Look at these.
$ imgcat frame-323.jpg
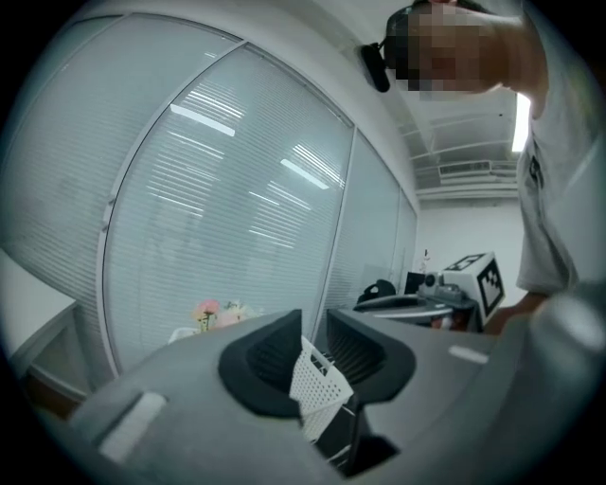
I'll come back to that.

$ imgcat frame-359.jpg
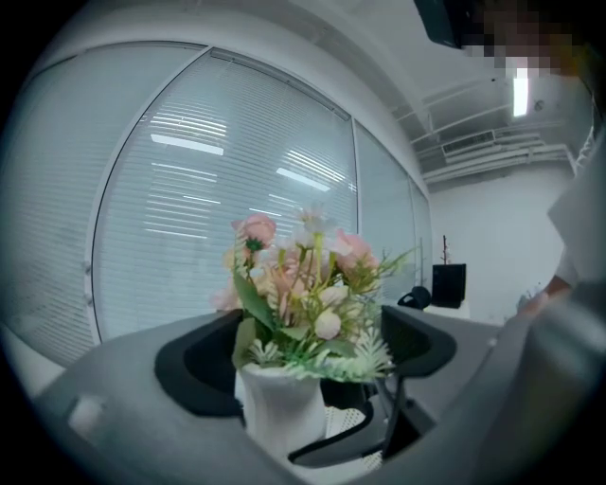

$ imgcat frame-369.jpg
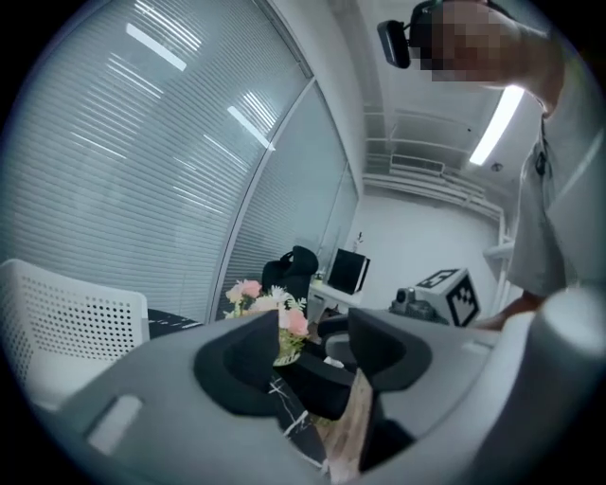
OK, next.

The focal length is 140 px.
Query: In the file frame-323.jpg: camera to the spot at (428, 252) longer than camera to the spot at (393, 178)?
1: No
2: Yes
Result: 2: Yes
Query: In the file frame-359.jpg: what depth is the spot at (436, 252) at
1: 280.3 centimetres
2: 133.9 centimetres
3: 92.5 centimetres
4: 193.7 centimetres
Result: 4: 193.7 centimetres
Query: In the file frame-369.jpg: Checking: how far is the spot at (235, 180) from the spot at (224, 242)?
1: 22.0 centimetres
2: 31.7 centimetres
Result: 2: 31.7 centimetres
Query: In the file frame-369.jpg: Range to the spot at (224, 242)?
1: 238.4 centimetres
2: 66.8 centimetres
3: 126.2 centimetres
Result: 2: 66.8 centimetres
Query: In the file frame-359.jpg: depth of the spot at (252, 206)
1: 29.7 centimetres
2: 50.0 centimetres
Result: 2: 50.0 centimetres
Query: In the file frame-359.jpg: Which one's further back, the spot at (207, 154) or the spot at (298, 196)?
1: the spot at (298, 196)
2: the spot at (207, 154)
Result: 1: the spot at (298, 196)
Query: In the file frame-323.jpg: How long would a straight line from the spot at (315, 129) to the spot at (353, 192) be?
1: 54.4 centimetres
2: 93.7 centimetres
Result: 1: 54.4 centimetres
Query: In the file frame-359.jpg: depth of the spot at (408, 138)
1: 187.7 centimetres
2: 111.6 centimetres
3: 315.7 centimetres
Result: 1: 187.7 centimetres
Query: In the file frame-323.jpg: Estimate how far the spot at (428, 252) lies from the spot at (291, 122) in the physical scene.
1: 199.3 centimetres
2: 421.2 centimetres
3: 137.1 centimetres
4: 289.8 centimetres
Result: 4: 289.8 centimetres
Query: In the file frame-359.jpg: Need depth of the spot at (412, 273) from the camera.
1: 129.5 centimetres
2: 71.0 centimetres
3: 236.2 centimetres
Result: 1: 129.5 centimetres
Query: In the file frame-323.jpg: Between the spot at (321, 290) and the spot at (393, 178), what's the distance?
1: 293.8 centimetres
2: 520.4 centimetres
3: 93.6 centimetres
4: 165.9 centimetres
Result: 4: 165.9 centimetres
